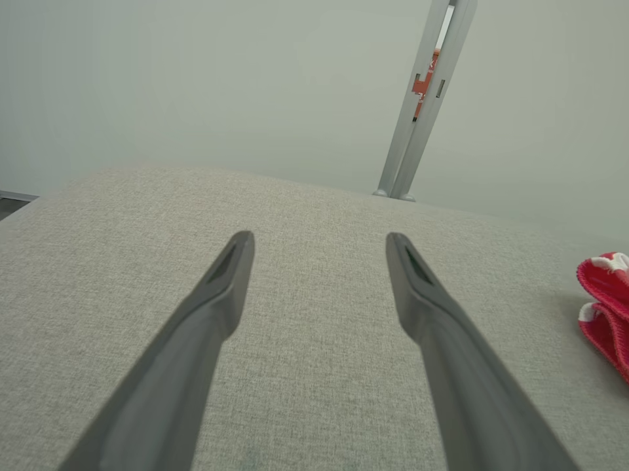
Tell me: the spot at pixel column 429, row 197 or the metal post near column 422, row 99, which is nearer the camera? The metal post near column 422, row 99.
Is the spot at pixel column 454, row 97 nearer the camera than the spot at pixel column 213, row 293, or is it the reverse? The spot at pixel column 213, row 293.
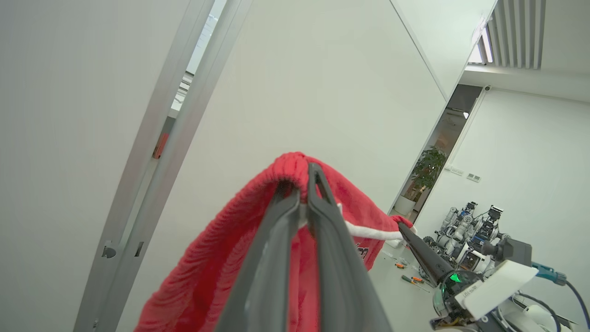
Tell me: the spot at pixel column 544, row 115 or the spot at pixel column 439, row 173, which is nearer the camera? The spot at pixel column 544, row 115.
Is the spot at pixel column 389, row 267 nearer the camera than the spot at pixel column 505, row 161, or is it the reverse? The spot at pixel column 389, row 267.
